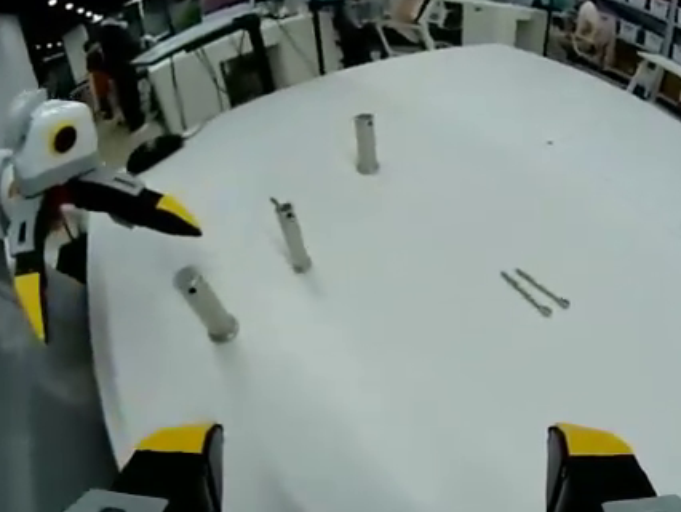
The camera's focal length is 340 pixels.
Query: Give me the range from the camera to point x=322, y=250.
Result: 29.1 cm
Query: Between point x=269, y=410 and point x=286, y=503, what's closest to the camera?
Result: point x=286, y=503
Query: Looking at this photo, is point x=202, y=477 or point x=590, y=319 farther from where the picture was taken?
Result: point x=590, y=319
Query: Point x=322, y=250 from point x=202, y=477, distance?
Result: 22.8 cm
